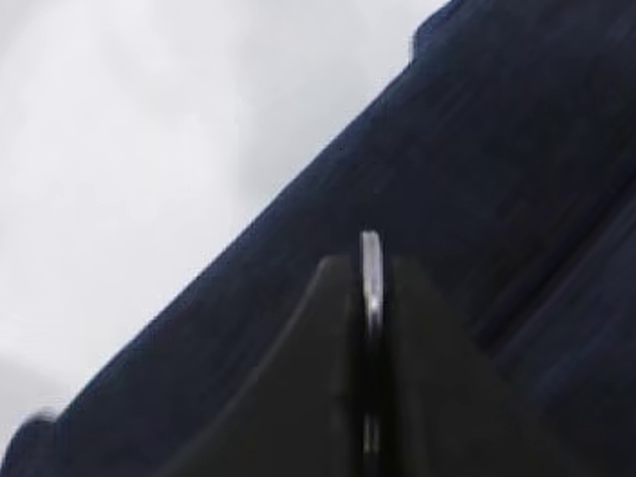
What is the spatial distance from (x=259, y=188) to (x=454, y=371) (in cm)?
32.0

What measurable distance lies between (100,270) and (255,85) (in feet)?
0.368

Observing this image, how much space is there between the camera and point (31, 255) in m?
0.441

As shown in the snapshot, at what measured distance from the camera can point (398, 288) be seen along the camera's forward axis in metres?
0.106

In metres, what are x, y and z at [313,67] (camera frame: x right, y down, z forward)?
(-0.002, -0.082, 0.421)

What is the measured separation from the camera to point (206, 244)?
1.324ft

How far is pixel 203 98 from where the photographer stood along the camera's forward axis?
44.0 cm

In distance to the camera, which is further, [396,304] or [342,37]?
[342,37]

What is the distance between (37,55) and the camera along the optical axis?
0.503 metres

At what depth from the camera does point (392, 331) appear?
0.098 meters

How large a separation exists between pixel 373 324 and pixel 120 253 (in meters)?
0.328

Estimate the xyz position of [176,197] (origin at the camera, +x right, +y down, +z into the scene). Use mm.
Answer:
(-66, -19, 421)

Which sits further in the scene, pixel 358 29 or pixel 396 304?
pixel 358 29

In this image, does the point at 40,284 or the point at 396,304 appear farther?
the point at 40,284

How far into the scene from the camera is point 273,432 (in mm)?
80

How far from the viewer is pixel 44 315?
0.423 metres

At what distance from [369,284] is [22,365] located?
0.340 m

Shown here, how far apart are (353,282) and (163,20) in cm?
39.6

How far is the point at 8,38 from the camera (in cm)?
51.9

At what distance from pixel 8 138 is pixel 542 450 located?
451mm

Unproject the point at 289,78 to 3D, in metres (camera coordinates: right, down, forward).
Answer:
(-0.014, -0.077, 0.423)
